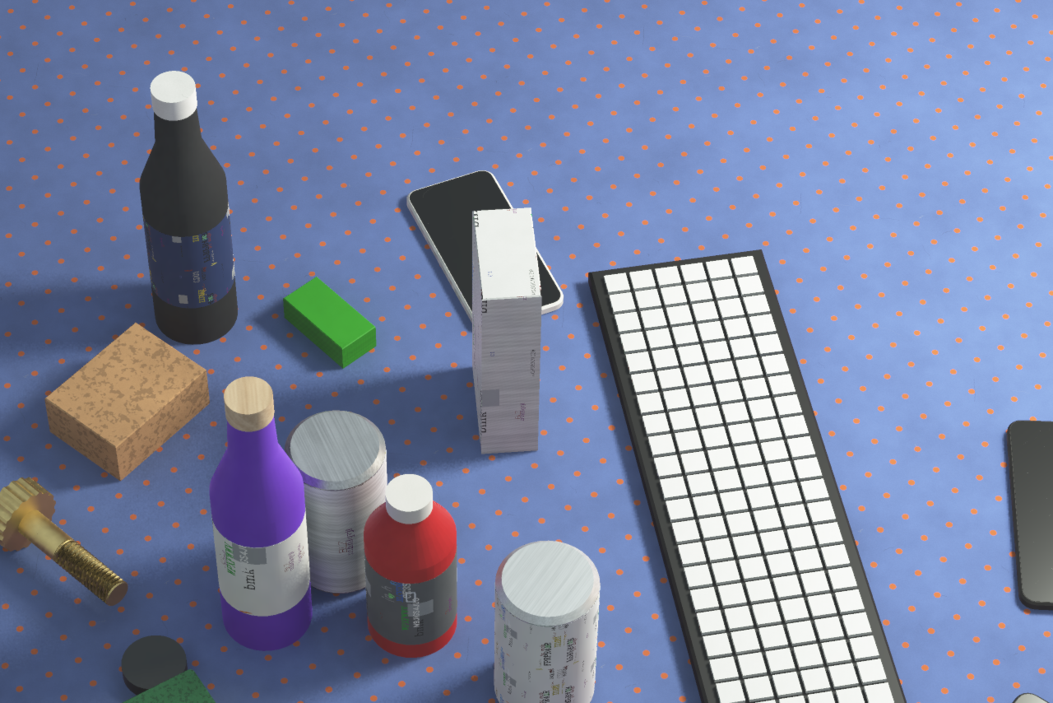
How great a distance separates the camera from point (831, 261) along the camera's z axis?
89.49 inches

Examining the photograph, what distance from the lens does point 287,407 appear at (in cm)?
217.7

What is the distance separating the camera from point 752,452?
84.05 inches

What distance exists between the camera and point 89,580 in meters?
2.042

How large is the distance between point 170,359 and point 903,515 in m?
0.521

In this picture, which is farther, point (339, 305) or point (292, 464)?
point (339, 305)

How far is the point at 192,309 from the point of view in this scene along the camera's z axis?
2184mm

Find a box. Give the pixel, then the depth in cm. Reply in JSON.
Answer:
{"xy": [506, 329], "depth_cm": 205.1}

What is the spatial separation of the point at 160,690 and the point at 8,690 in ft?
0.356

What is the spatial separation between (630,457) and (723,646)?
0.181m

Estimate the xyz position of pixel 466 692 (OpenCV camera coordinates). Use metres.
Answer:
(-0.040, 0.224, 2.024)

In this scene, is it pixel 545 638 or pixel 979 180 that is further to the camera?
pixel 979 180

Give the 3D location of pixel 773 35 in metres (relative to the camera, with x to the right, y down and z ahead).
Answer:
(0.195, -0.249, 2.426)

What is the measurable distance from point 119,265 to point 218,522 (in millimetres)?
367

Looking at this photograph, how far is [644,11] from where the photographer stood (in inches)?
96.12

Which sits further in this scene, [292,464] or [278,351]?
[278,351]

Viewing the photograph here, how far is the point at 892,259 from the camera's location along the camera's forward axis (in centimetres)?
227.5

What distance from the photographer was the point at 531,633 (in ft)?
6.314
